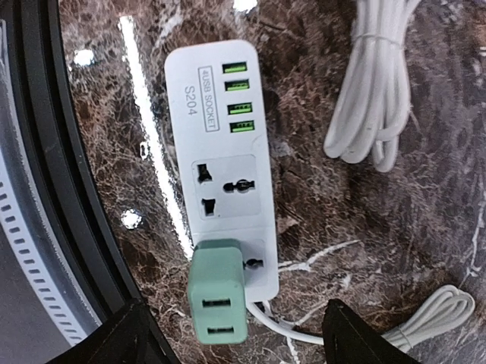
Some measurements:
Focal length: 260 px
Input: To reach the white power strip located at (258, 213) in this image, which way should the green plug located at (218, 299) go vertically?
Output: up
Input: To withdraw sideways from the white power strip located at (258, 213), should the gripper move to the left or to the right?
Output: left
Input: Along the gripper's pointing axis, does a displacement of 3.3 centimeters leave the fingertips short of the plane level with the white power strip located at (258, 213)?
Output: yes
